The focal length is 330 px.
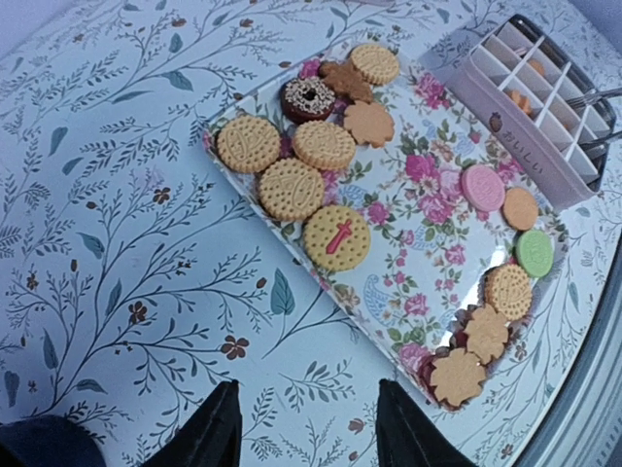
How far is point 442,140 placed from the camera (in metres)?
0.277

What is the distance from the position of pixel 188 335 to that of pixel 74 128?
0.216m

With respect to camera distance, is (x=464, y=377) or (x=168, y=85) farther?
(x=168, y=85)

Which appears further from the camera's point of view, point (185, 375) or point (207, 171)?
point (207, 171)

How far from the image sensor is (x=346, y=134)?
0.251 meters

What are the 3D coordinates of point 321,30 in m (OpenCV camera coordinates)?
(0.014, -0.206, 0.302)

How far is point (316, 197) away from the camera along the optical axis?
237 millimetres

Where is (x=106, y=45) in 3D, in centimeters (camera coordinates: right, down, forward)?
(-21.7, -19.8, 27.4)

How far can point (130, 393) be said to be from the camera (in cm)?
19.7

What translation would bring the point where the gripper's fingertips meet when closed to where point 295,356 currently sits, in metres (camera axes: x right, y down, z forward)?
(-0.009, 0.037, 0.126)

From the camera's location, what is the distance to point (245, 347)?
0.713 feet

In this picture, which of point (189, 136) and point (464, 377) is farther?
point (189, 136)

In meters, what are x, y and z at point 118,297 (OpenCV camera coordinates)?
(-0.141, 0.050, 0.215)

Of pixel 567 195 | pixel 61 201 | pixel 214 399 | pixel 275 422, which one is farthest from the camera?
pixel 567 195

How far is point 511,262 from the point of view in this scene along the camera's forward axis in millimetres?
253

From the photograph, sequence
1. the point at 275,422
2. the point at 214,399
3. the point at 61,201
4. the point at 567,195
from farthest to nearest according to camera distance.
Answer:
the point at 567,195
the point at 61,201
the point at 275,422
the point at 214,399

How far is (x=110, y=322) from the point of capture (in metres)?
0.209

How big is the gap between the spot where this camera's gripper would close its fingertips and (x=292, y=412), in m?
0.138

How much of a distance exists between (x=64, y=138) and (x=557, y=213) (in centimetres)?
49.2

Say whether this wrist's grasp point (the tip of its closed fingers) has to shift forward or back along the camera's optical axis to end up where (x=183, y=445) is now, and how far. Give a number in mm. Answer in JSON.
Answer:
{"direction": "back", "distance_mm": 35}

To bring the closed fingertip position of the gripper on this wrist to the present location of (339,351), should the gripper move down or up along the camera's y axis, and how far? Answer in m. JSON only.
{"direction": "down", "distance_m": 0.035}

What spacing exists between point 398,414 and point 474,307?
0.201 metres

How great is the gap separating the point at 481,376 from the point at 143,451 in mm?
257

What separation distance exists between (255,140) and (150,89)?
0.124 metres

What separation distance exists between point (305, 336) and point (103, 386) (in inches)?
6.26

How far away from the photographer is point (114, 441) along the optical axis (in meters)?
0.185

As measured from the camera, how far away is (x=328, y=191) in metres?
0.251
